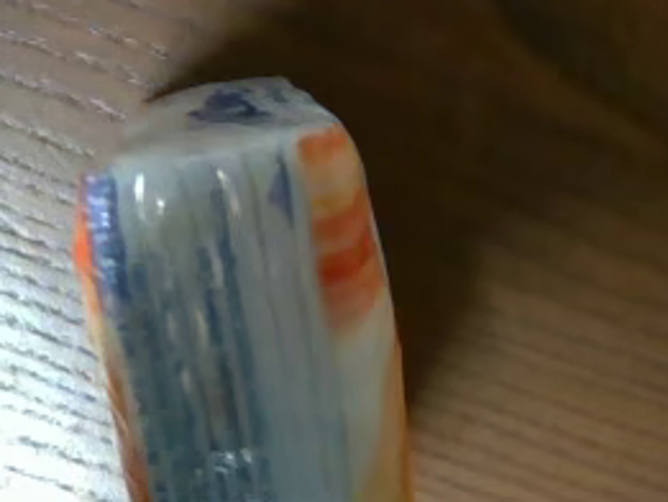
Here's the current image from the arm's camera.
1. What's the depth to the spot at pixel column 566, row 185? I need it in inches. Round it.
5
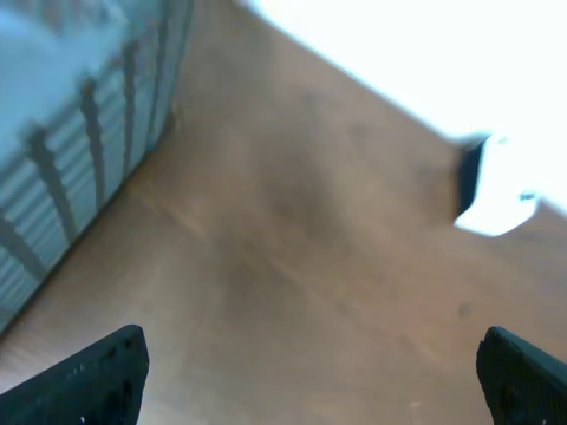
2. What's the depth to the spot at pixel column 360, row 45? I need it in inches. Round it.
22
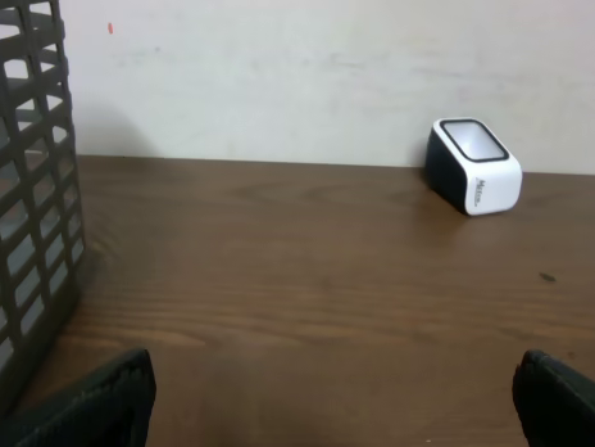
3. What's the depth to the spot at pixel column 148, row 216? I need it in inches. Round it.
19
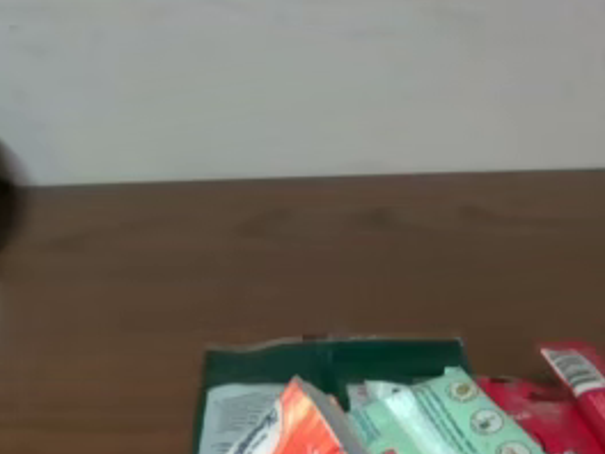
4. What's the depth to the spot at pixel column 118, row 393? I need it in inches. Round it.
15
